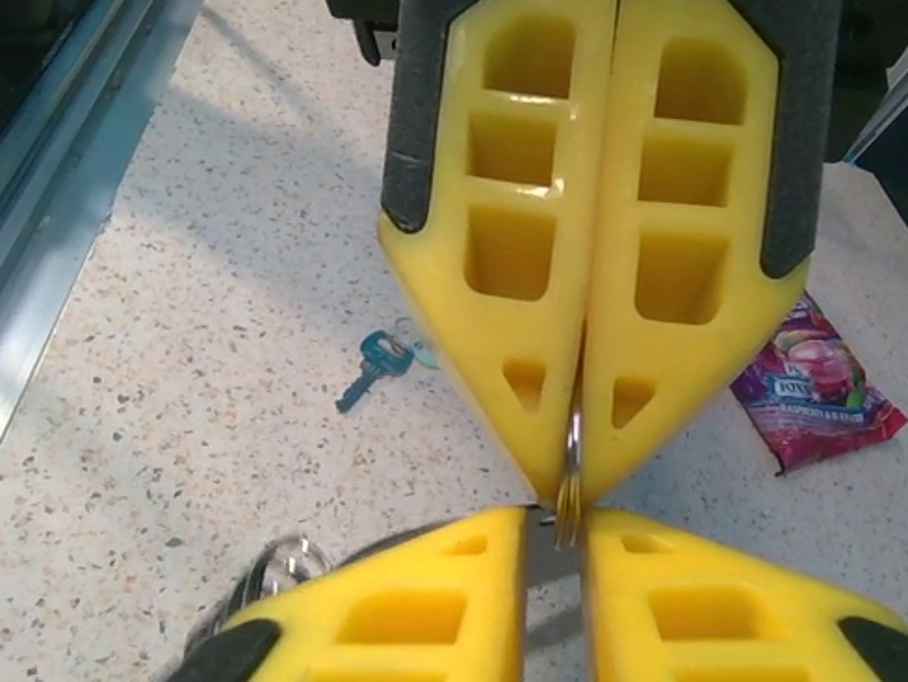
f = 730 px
### If the left and right halves of the photo were swapped, would the purple snack packet at pixel (810, 387) end up in the right half?
No.

### If a vertical crop line were drawn between the teal-headed key at pixel (377, 363) and the purple snack packet at pixel (810, 387), which side, right or left, should you keep to retain the teal-headed key at pixel (377, 363)?
Left.

### If I tell the robot to shift its gripper rightward in the camera frame, will that help it reach the teal-headed key at pixel (377, 363)?
No.

